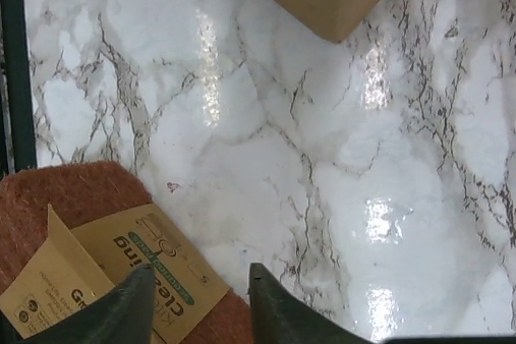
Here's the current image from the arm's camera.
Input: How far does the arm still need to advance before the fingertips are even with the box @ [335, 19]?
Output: The along-axis distance from the fingertips to the box @ [335, 19] works out to 116 mm.
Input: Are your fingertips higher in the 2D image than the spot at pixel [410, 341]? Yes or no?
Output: Yes.
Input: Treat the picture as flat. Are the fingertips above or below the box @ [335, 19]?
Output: The fingertips appear below the box @ [335, 19] in the picture.
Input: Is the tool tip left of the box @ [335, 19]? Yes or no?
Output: Yes.
